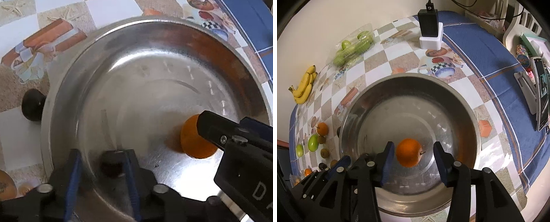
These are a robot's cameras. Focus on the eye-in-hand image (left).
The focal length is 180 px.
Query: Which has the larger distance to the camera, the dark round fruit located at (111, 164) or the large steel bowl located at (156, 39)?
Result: The large steel bowl
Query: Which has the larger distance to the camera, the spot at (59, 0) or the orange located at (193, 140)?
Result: The spot at (59, 0)
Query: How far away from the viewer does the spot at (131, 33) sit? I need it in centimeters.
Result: Roughly 17.2 centimeters
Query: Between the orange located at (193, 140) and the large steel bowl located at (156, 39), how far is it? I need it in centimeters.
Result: Roughly 11.1 centimeters
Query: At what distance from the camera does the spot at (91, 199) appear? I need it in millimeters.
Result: Roughly 136 millimeters
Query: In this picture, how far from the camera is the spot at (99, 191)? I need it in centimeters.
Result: Roughly 14.8 centimeters
